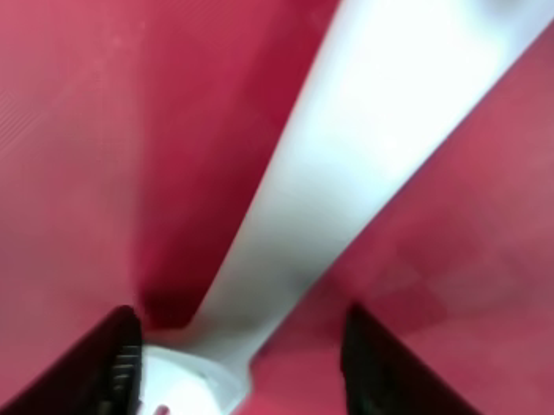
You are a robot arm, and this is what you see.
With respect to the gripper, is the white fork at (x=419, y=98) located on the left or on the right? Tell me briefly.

Relative to the gripper, the white fork at (x=419, y=98) is on the right.

